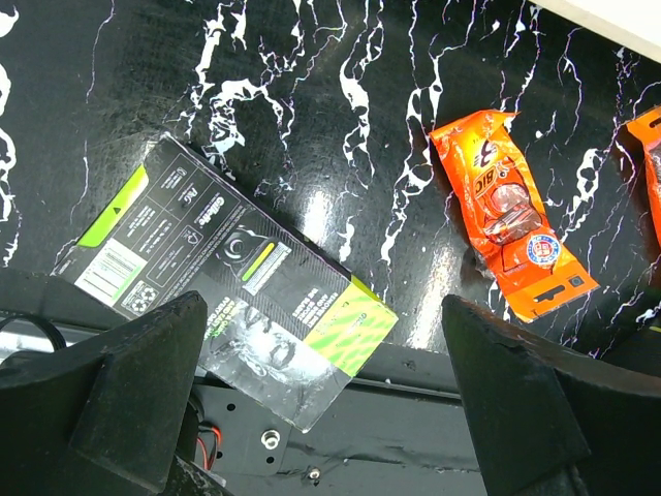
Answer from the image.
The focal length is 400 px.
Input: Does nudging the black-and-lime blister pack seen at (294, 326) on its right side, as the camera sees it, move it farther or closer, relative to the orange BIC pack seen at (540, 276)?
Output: farther
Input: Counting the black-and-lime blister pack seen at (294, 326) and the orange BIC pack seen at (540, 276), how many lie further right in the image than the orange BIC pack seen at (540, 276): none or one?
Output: none
